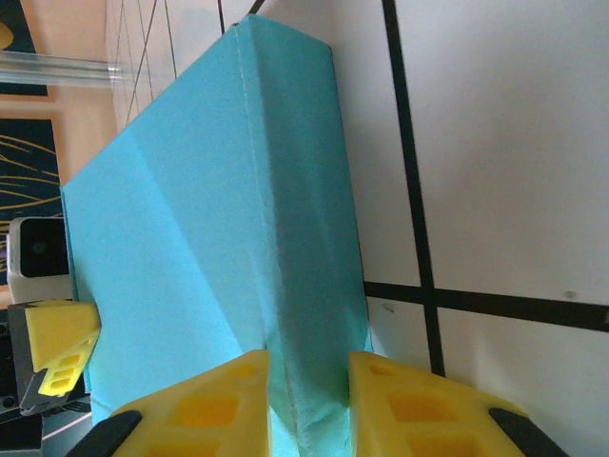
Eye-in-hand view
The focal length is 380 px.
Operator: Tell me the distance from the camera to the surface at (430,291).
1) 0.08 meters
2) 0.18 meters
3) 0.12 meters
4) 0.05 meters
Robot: 1
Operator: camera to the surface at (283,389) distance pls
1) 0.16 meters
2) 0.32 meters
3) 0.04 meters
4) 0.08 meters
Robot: 4
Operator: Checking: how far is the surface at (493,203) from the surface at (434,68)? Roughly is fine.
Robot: 0.03 meters
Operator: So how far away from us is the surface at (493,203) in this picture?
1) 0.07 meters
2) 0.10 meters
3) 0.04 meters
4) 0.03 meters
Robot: 1
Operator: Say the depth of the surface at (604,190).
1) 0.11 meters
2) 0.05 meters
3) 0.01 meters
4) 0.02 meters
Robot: 2
